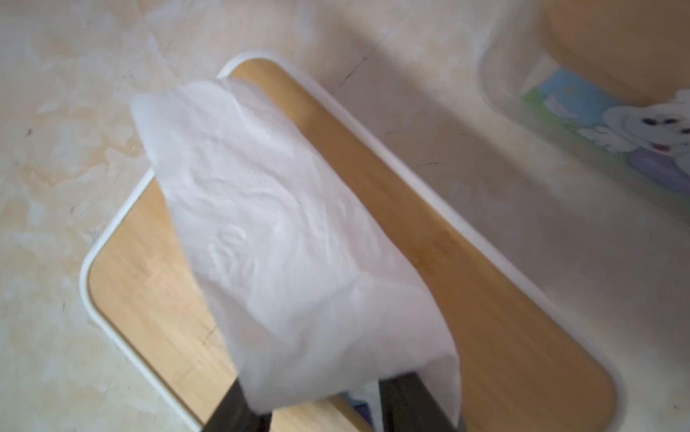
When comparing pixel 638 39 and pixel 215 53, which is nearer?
pixel 638 39

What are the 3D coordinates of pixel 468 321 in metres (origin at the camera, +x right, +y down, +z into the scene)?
(0.042, 0.033, 0.106)

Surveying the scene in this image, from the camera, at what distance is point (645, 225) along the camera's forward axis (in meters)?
0.167

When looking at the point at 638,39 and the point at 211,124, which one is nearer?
the point at 211,124

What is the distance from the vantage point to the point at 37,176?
181mm

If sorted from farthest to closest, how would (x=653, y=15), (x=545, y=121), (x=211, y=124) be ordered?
(x=545, y=121), (x=653, y=15), (x=211, y=124)

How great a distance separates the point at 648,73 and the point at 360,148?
0.312 ft

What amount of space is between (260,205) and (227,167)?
0.041 feet

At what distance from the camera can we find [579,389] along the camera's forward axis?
0.345 feet

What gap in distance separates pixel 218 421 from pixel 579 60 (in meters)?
0.149

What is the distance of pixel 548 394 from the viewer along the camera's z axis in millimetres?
106

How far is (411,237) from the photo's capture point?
108mm

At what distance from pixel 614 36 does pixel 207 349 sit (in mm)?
172

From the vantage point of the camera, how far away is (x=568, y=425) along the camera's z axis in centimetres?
10.6

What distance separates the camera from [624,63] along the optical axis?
10.4 cm

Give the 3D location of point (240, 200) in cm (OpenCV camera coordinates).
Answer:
(-2.5, -0.4, 6.9)

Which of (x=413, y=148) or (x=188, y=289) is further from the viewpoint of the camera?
(x=413, y=148)

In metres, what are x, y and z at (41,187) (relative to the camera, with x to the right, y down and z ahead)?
(-0.202, -0.018, 0.181)

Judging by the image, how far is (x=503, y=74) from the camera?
6.56 inches

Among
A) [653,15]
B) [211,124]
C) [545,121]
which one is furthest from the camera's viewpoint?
[545,121]

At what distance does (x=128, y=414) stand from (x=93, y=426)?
1.07 inches

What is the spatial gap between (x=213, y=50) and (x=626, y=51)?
0.628 feet

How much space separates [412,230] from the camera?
0.107 metres
